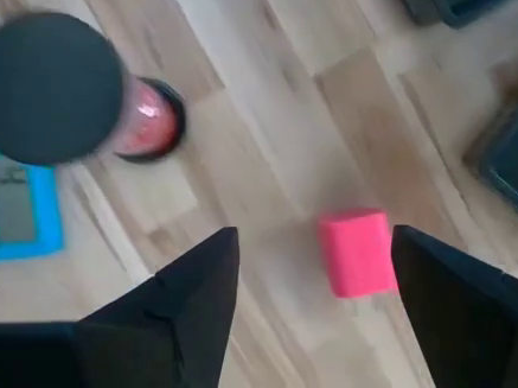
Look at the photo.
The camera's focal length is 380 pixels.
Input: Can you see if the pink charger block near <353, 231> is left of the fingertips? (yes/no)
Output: No
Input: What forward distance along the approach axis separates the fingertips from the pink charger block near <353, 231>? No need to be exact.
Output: 7 centimeters
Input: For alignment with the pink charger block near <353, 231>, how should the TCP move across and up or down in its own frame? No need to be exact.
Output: Right by 2 centimeters, down by 4 centimeters
